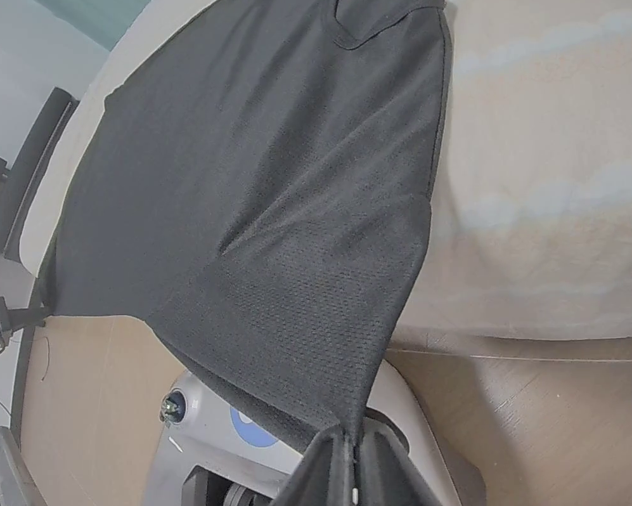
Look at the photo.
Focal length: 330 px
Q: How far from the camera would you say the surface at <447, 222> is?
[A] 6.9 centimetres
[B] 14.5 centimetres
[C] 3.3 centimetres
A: [B] 14.5 centimetres
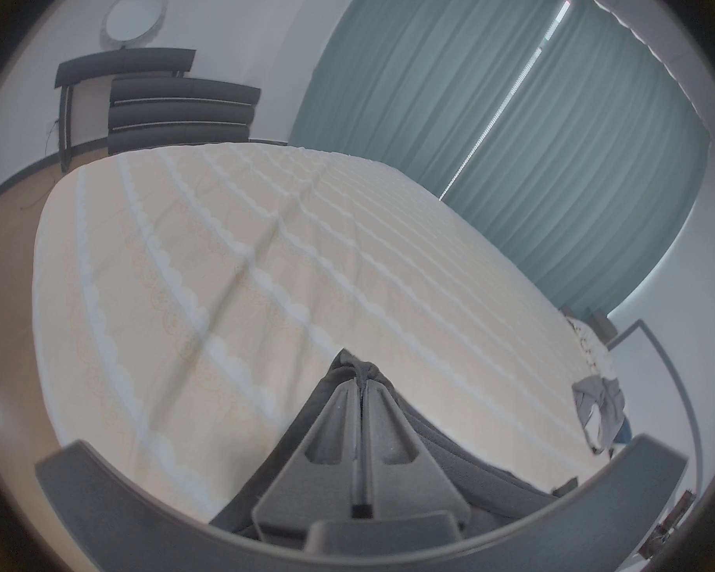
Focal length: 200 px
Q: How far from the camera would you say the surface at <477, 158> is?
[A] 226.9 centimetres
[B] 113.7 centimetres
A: [B] 113.7 centimetres
